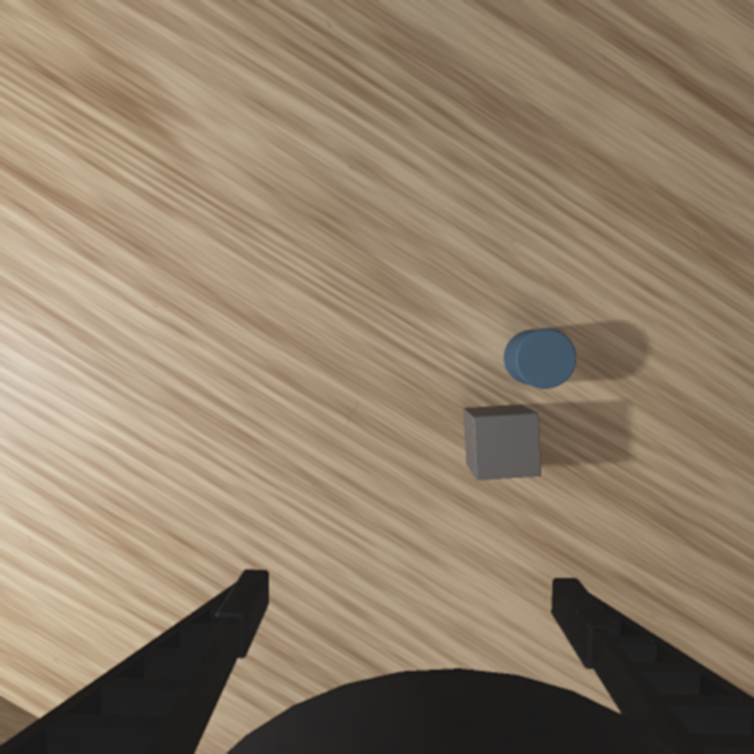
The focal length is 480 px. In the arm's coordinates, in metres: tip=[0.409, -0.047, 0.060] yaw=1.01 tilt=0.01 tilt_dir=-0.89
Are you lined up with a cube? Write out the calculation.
Cube: at (502, 442)
Where the gripper would land: (397, 465)
Gap right in the image ≈ 0.058 m
Gap up in the image ≈ 0.025 m
Image right, in the arm's axes = (cos(yaw), sin(yaw)) = (cos(1.01), sin(1.01)) = (0.532, 0.847)
Image up, in the arm's axes = (-sin(yaw), cos(yaw)) = (-0.847, 0.532)
Move = gap right * image right + gap up * image up = 0.058 * (0.532, 0.847) + 0.025 * (-0.847, 0.532) = (0.010, 0.062) m
Goal = tip + move = (0.409, -0.047) + (0.010, 0.062) = (0.419, 0.015) m
Distance to move = sqrt(0.010^2 + 0.062^2) = 0.063 m
Lined up (within 0.02 m)? 0.063 >= 0.02, so no
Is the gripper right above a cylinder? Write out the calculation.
Cylinder: at (540, 357)
Where the gripper would land: (397, 465)
Gap right in the image ≈ 0.079 m
Gap up in the image ≈ 0.072 m
Image right, in the arm's axes = (cos(yaw), sin(yaw)) = (cos(1.01), sin(1.01)) = (0.532, 0.847)
Image up, in the arm's axes = (-sin(yaw), cos(yaw)) = (-0.847, 0.532)
Move = gap right * image right + gap up * image up = 0.079 * (0.532, 0.847) + 0.072 * (-0.847, 0.532) = (-0.019, 0.105) m
Goal = tip + move = (0.409, -0.047) + (-0.019, 0.105) = (0.390, 0.058) m
Distance to move = sqrt((-0.019)^2 + 0.105^2) = 0.107 m
Lined up (within 0.02 m)? 0.107 >= 0.02, so no
